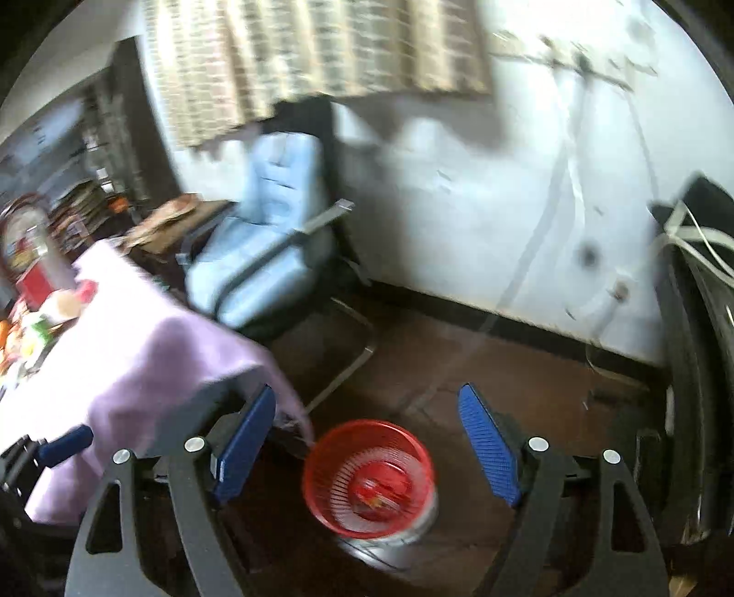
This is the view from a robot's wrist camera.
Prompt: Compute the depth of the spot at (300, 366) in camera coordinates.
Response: ~111.3 cm

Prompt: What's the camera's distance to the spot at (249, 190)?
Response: ~83.5 cm

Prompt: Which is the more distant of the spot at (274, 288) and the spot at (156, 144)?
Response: the spot at (156, 144)

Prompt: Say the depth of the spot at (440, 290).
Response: ~105.0 cm

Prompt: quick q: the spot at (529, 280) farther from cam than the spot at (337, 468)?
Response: yes

